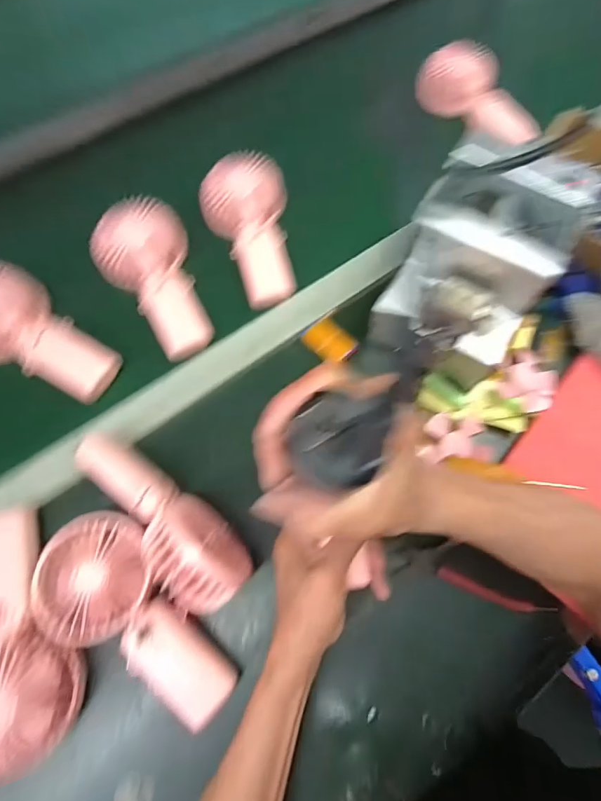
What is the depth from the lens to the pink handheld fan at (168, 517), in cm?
36.2
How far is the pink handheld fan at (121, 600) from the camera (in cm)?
35.2
